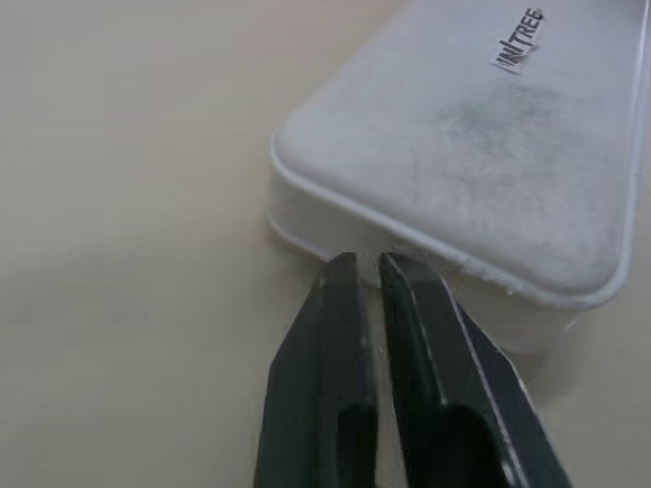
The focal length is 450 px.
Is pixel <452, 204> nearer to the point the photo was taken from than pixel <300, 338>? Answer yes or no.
no
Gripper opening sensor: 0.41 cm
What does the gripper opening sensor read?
The gripper opening sensor reads 0.41 cm.
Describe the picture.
A dark gripper is positioned next to a white, rounded-corner box with a "UNITREE" label, resting on a plain pale surface.
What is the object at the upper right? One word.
Box
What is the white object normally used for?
Storing things
